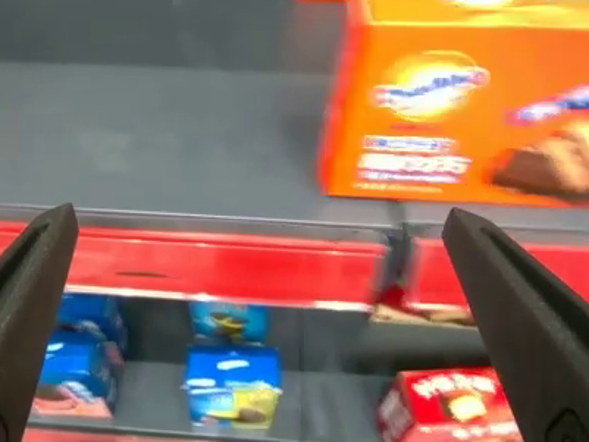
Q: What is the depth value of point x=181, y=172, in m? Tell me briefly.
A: From the lens, point x=181, y=172 is about 0.247 meters away.
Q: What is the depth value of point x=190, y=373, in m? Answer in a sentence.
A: In this image, the depth of point x=190, y=373 is roughly 0.432 meters.
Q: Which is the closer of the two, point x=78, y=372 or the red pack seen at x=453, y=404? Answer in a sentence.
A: Comparing how far point x=78, y=372 and the red pack seen at x=453, y=404 are from the camera, the nearer is point x=78, y=372.
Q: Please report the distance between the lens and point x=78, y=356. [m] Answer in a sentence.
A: By my estimate, point x=78, y=356 is 0.406 meters from the camera.
